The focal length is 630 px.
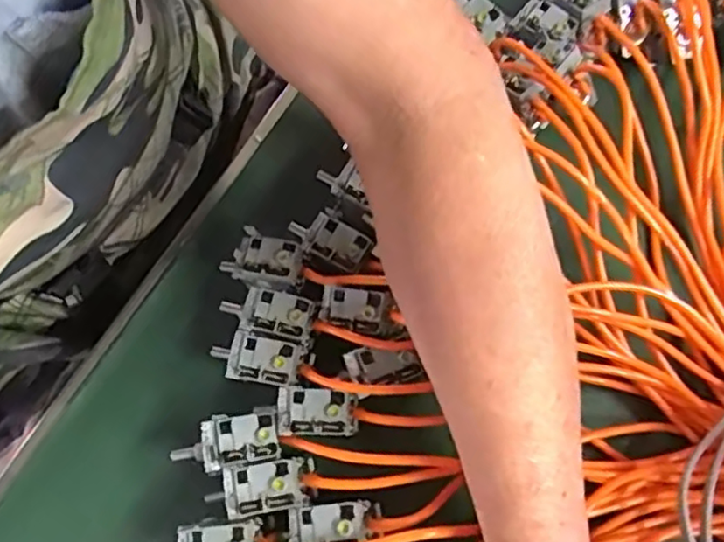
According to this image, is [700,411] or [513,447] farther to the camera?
[700,411]

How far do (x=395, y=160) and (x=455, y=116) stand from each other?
0.030m

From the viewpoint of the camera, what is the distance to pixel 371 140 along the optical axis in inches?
10.11

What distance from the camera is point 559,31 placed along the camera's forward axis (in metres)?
0.401

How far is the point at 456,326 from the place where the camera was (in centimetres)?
25.1

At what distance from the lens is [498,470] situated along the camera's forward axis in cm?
25.9

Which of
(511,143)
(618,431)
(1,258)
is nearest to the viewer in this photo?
(511,143)

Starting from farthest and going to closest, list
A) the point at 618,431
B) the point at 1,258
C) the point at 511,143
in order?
1. the point at 618,431
2. the point at 1,258
3. the point at 511,143

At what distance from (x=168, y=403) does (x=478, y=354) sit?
0.679ft

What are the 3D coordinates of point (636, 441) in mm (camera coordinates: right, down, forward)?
(157, 97, 359)

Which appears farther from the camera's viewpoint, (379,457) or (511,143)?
(379,457)

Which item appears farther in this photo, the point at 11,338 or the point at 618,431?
the point at 11,338

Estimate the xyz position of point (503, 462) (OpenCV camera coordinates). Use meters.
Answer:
(0.058, 0.078, 0.257)

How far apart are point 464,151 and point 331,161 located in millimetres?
169

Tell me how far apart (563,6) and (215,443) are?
0.338m

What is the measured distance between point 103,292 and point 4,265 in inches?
6.83

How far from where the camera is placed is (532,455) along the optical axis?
0.256 meters

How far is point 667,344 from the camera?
35.6cm

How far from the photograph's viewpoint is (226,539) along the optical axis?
30.2 centimetres

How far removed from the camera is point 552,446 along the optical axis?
0.846ft

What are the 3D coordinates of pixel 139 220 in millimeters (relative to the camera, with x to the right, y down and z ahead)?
(-154, -35, 437)

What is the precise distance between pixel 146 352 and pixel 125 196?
10.0 centimetres

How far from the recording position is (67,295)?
42.1 cm
